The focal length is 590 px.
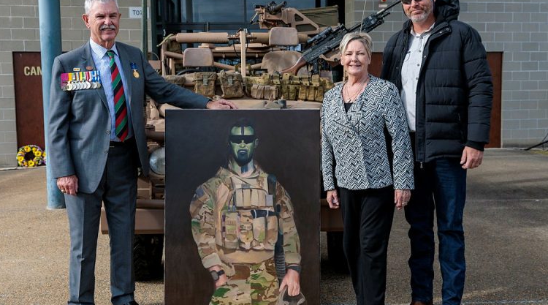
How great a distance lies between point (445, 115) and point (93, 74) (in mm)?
2064

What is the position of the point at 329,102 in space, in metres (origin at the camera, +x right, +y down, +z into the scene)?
(0.32, -0.29, 3.39)

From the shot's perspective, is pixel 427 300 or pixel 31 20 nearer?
pixel 427 300

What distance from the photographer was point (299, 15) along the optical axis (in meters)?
8.34

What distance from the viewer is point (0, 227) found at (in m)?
6.40

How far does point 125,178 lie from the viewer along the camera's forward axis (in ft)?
11.7

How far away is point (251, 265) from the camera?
3.27m

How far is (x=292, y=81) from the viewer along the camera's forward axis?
468cm

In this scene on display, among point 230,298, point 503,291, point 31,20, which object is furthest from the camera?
point 31,20

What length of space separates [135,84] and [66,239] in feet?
9.33

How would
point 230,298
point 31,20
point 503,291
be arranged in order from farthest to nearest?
1. point 31,20
2. point 503,291
3. point 230,298

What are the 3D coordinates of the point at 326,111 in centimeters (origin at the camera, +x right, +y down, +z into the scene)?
(30, -24, 339)

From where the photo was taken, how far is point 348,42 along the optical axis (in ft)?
10.8

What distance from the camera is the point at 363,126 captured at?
3.23 meters

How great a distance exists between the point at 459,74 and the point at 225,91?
1.89 metres

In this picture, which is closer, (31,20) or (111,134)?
(111,134)

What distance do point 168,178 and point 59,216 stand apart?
13.6ft

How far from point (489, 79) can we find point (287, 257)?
152 cm

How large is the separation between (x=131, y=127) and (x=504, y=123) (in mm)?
11973

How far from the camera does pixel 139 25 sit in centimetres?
1254

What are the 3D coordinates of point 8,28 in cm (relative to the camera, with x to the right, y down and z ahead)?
(-547, -256, 1208)

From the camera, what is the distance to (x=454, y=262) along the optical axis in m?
3.50

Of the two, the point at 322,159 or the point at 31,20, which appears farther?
the point at 31,20
